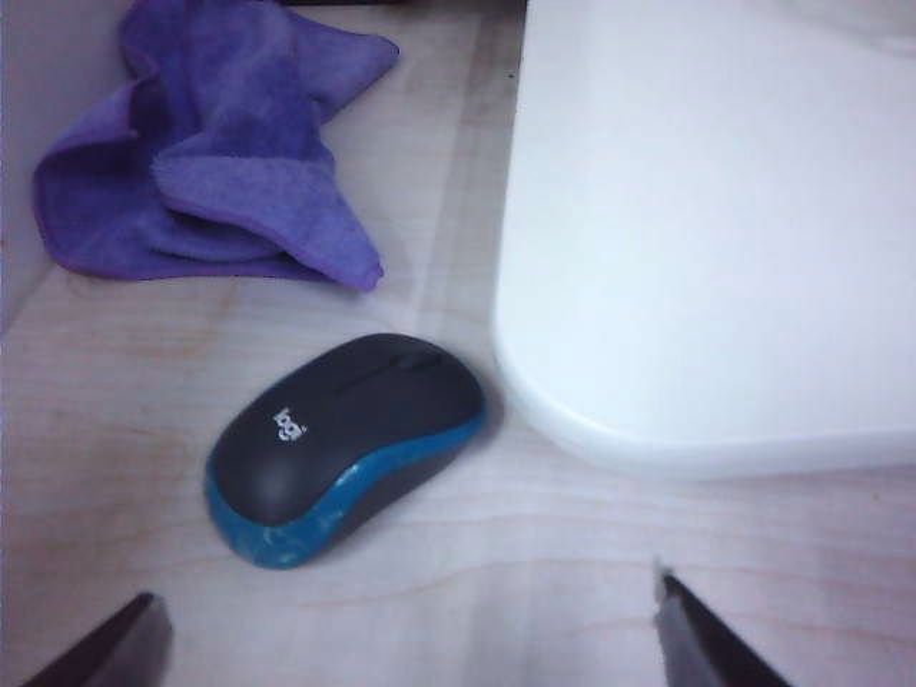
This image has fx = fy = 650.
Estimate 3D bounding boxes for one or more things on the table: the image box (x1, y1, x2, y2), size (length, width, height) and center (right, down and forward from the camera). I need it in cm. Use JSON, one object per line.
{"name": "black and blue mouse", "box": [205, 333, 485, 568], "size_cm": [8.9, 5.0, 3.6], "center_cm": [-3.4, 3.3, 21.0]}

